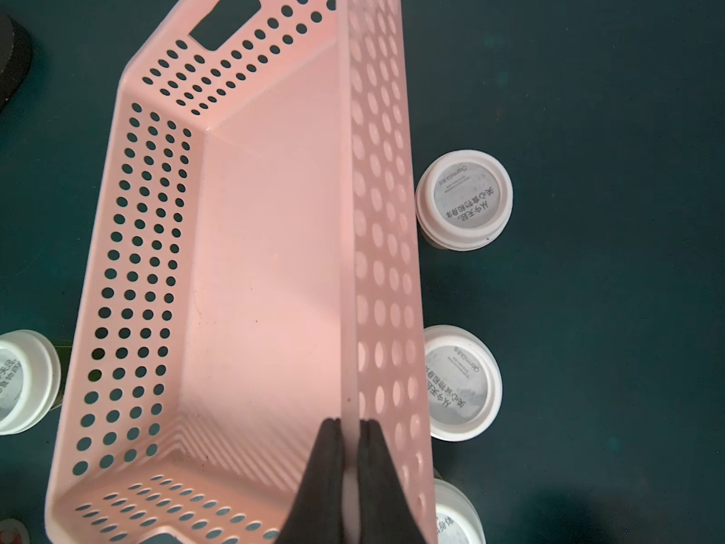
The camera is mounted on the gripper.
Could you estimate how far the surface at x=296, y=459 is from the camera? Round it.
0.19 m

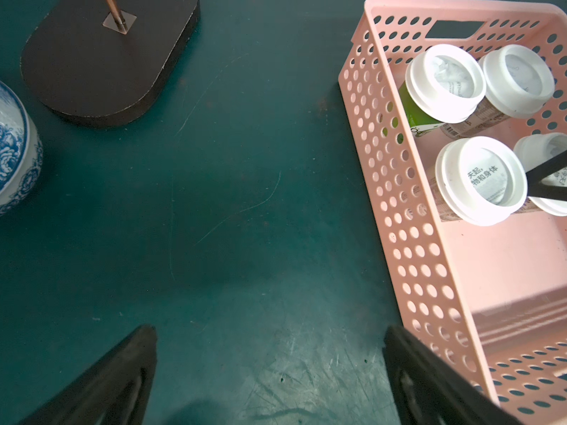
Could you estimate how far the surface at x=231, y=202 is from the camera? Round it.
0.23 m

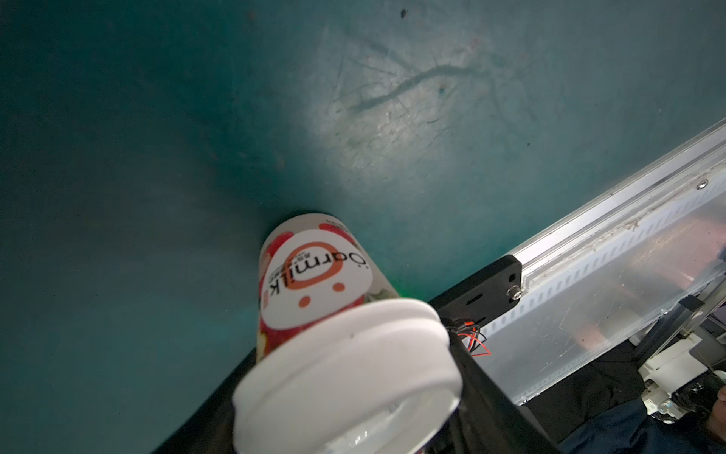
Could you estimate how far the surface at x=453, y=243 is from the camera? Round it.
0.17 m

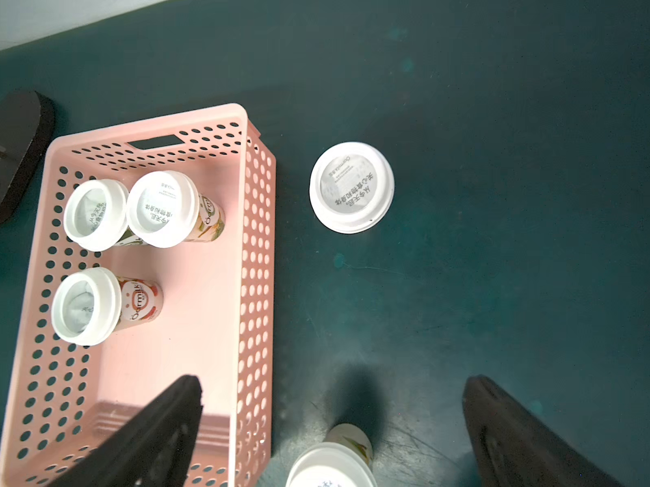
Could you estimate how far the surface at x=397, y=115 is from the camera? Round it.
0.31 m

